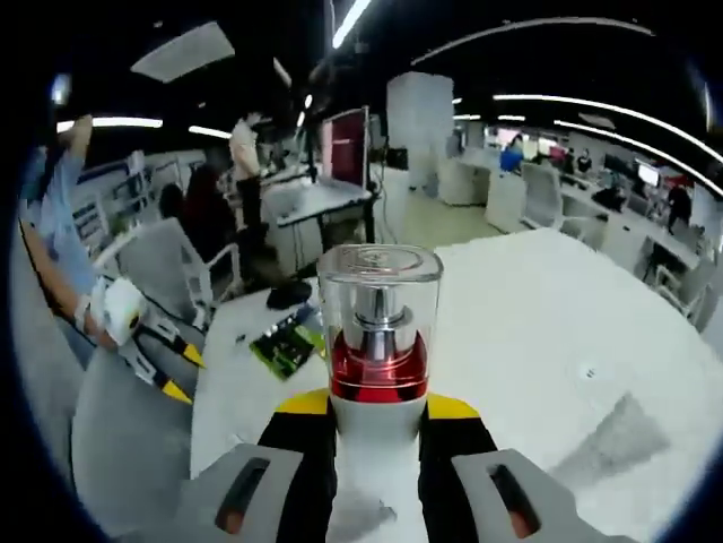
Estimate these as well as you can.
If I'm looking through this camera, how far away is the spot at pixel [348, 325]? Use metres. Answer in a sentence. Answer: Along the camera's viewing axis, the spot at pixel [348, 325] is 0.075 metres out.
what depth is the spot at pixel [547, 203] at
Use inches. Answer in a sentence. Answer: In camera coordinates, the spot at pixel [547, 203] has a depth of 52.3 inches.
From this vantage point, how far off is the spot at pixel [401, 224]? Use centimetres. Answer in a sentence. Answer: The camera is separated from the spot at pixel [401, 224] by 207.0 centimetres.
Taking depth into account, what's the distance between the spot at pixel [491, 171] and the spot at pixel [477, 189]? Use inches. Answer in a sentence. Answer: In the real scene, the spot at pixel [491, 171] and the spot at pixel [477, 189] are separated by 31.2 inches, point to point.
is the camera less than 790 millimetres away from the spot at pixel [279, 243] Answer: no
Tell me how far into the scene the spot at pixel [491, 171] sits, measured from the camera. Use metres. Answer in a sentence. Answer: The range from the camera to the spot at pixel [491, 171] is 2.354 metres.
